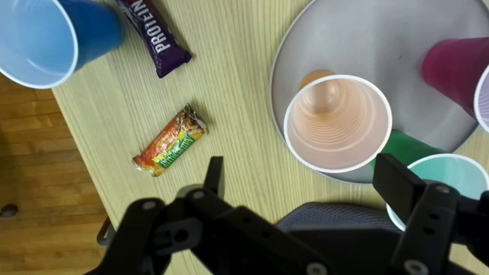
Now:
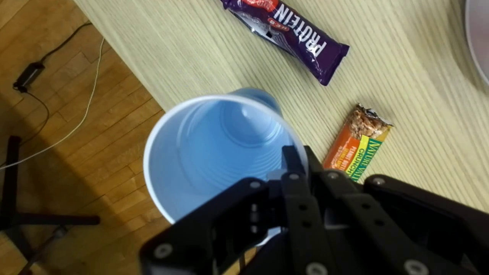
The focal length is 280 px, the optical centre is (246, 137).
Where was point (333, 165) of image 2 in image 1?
[157, 145]
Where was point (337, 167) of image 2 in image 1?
[158, 147]
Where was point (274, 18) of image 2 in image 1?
[131, 7]
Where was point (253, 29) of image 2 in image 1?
[122, 9]
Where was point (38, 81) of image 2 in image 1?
out of view
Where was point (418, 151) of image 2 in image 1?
[227, 159]
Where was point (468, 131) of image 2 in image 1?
[262, 157]
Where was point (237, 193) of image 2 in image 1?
on the gripper
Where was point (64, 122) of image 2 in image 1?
out of view
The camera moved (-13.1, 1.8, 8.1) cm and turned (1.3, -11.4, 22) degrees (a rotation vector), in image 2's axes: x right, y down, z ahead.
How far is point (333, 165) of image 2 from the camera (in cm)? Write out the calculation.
Match in image 1: (157, 145)
Lens distortion: small
Without the rotation = (157, 145) rotated by (-1.3, 11.4, -22) degrees = (224, 172)
Parallax in x = 224 - 333 = -109 px
Pixels from centre = 224 - 246 = -22 px
Depth = (focal length * move right - pixels from centre * move ahead) / parallax = (280 * (-13.1) - (-22) * 8.1) / (-109) = (-3668 - (-178.2)) / (-109) = -3489.8 / (-109) = 32.0 cm
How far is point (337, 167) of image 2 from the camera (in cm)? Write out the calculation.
Match in image 1: (158, 147)
Lens distortion: small
Without the rotation = (158, 147) rotated by (-1.3, 11.4, -22) degrees = (226, 173)
Parallax in x = 226 - 337 = -111 px
Pixels from centre = 226 - 246 = -20 px
Depth = (focal length * move right - pixels from centre * move ahead) / parallax = (280 * (-13.1) - (-20) * 8.1) / (-111) = (-3668 - (-162)) / (-111) = -3506 / (-111) = 31.6 cm
